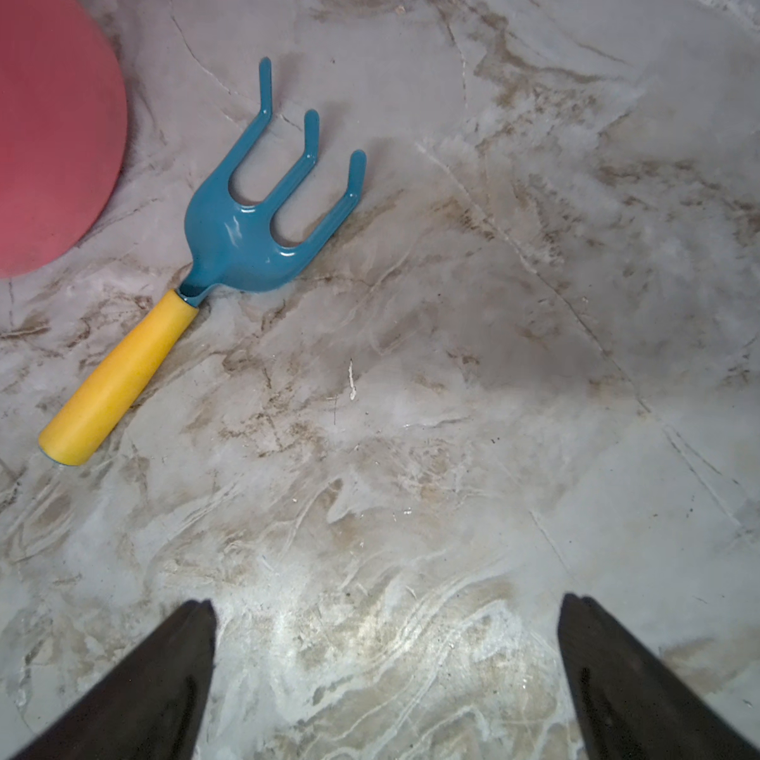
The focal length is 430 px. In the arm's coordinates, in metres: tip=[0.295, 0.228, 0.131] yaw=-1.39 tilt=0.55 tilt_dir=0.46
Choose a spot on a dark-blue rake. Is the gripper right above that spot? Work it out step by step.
Dark-blue rake: at (221, 243)
Going straight down, the gripper lands at: (432, 504)
Offset right in the image ≈ -0.108 m
Offset up in the image ≈ 0.122 m
Image right, in the arm's axes = (cos(yaw), sin(yaw)) = (cos(-1.39), sin(-1.39)) = (0.180, -0.984)
Image up, in the arm's axes = (-sin(yaw), cos(yaw)) = (0.984, 0.180)
Move = offset right × image right + offset up × image up = -0.108 × (0.180, -0.984) + 0.122 × (0.984, 0.180) = (0.101, 0.128) m
New position = tip + move = (0.295, 0.228) + (0.101, 0.128) = (0.396, 0.356) m
Distance to move = √(0.101² + 0.128²) = 0.163 m
Lined up (within 0.02 m)? 0.163 ≥ 0.02, so no
